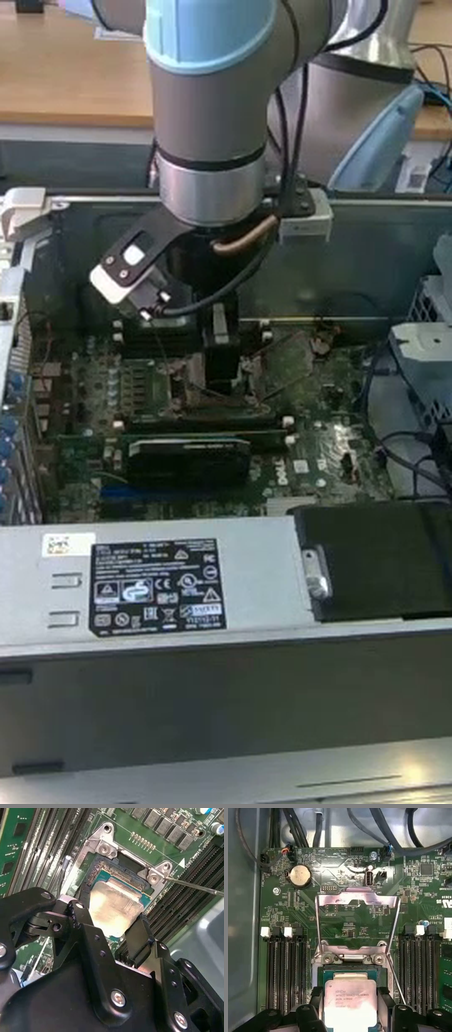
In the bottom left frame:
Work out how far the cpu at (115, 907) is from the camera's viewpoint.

14.2 cm

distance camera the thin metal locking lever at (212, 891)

10.9 cm

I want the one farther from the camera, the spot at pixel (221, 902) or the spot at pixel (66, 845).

the spot at pixel (221, 902)

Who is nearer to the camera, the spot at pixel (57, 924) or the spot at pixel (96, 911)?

the spot at pixel (57, 924)

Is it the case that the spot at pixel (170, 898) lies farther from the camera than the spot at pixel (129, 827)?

yes

